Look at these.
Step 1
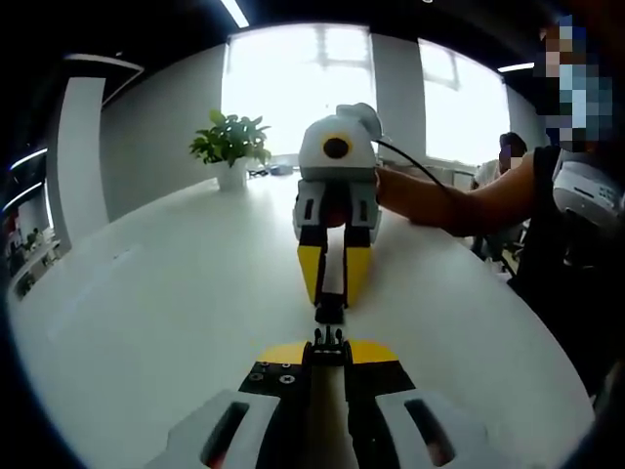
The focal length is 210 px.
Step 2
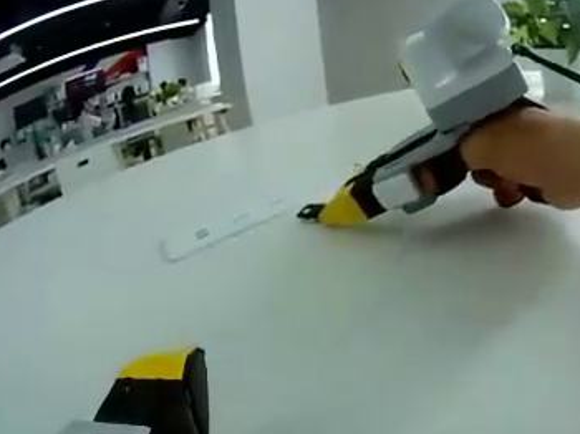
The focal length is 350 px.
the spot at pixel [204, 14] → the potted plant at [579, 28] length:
6006 mm
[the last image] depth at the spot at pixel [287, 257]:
271 mm
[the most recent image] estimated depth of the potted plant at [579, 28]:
484 mm
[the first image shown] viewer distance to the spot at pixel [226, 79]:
1600 mm
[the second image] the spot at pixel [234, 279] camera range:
260 mm
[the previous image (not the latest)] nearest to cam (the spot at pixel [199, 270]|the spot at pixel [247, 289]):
the spot at pixel [247, 289]
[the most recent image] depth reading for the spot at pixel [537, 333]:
135 mm
